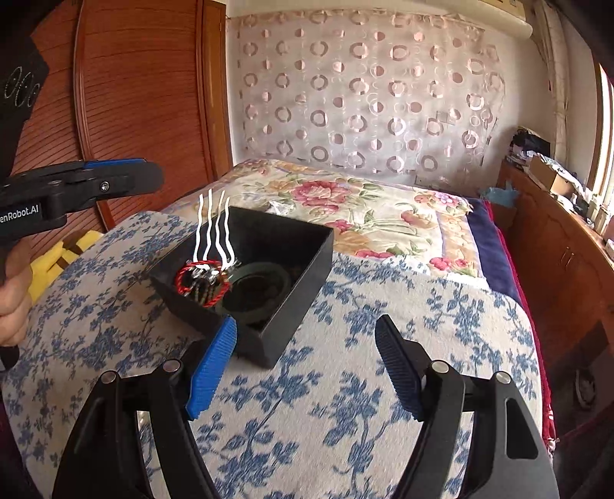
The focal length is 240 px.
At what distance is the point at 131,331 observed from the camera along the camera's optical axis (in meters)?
0.188

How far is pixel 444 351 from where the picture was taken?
172 millimetres

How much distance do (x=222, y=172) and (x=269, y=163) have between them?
33.0 centimetres

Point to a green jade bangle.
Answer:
[265,271]

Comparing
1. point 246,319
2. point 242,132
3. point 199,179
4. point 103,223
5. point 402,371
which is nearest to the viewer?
point 402,371

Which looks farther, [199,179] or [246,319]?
[199,179]

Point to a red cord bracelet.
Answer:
(184, 275)

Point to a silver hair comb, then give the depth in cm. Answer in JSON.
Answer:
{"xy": [208, 242], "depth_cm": 23.4}

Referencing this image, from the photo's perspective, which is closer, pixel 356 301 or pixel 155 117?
pixel 356 301

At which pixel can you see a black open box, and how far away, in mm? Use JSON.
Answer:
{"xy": [307, 246], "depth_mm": 229}

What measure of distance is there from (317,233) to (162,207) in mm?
1068

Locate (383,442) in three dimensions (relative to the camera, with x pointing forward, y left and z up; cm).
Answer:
(12.0, -5.4, -12.7)

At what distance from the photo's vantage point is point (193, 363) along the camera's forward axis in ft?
0.243

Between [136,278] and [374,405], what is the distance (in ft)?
0.983

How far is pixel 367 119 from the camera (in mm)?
1606

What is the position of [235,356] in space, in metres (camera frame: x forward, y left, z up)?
(0.178, 0.058, -0.081)

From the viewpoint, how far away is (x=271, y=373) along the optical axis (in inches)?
6.61

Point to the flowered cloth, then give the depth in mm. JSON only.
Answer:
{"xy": [345, 384], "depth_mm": 160}

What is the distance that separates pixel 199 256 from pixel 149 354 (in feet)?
0.369

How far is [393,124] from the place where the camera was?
1561 mm

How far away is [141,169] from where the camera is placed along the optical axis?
104mm

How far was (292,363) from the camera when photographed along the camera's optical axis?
0.175 meters
